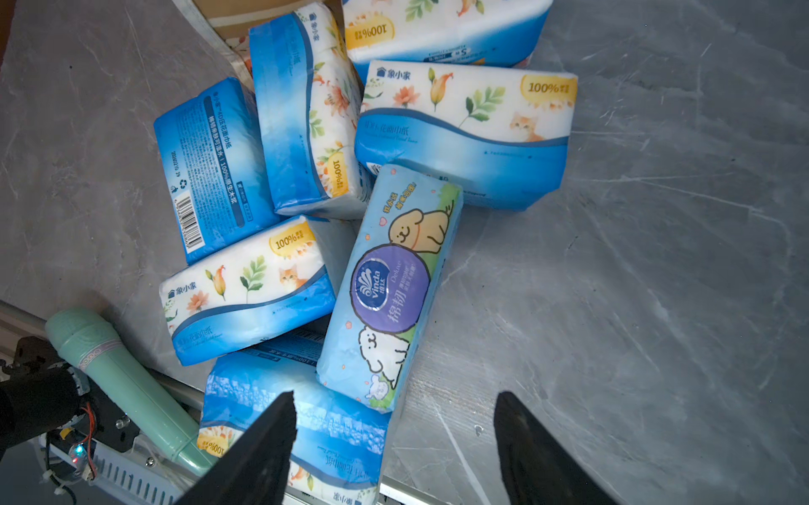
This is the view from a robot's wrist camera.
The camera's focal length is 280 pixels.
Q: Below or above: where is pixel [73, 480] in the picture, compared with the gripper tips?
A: below
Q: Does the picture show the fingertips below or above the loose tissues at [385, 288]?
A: below
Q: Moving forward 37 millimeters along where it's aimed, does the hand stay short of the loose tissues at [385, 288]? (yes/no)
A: yes
